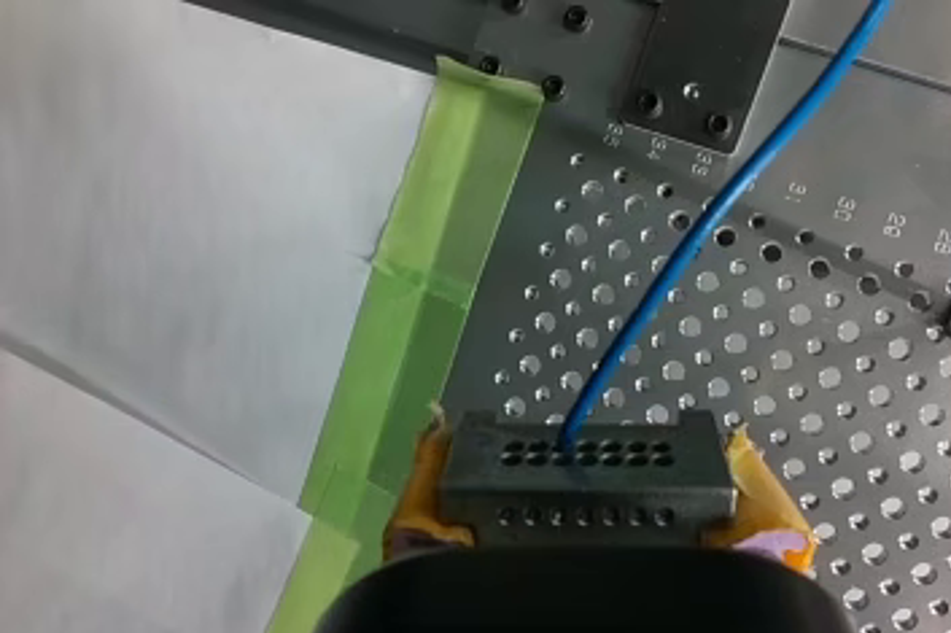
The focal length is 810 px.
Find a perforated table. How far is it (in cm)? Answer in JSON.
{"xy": [839, 445], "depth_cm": 32.9}
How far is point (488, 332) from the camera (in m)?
0.360
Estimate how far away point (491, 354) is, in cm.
36.0
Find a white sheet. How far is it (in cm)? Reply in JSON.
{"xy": [173, 270], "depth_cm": 39.8}
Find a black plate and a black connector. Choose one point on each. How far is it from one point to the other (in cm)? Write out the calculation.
Black plate: pixel (701, 60), depth ≈ 33.3 cm
Black connector: pixel (588, 467), depth ≈ 11.7 cm
Difference across the image ≈ 14.3 cm
Depth difference = 33.3 - 11.7 = 21.6 cm
Total distance = √(difference across the image² + depth difference²) = √(14.3² + 21.6²) = 25.9 cm
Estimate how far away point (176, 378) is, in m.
0.400
